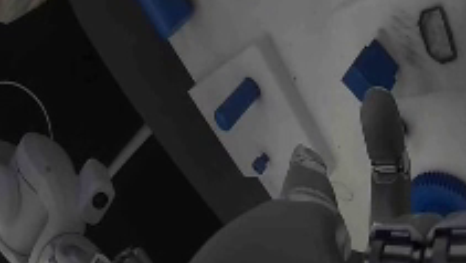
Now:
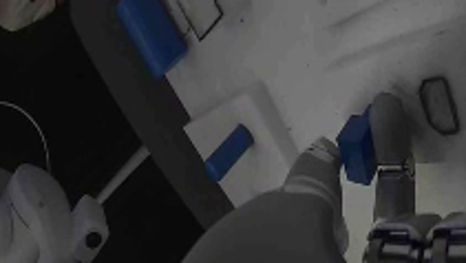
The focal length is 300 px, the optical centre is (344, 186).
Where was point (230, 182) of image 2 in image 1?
[236, 135]
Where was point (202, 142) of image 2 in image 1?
[207, 102]
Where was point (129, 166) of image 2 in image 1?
[128, 150]
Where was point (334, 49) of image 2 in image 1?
out of view
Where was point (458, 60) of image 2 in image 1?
out of view
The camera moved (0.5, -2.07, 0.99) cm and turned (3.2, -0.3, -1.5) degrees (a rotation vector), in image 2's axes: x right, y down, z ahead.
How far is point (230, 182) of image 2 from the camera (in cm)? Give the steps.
Same point in image 1: (236, 135)
Lens distortion: too large to triangulate
Estimated depth ≈ 29.3 cm
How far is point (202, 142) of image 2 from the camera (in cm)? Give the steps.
Same point in image 1: (207, 102)
Lens distortion: too large to triangulate
Estimated depth ≈ 27.8 cm
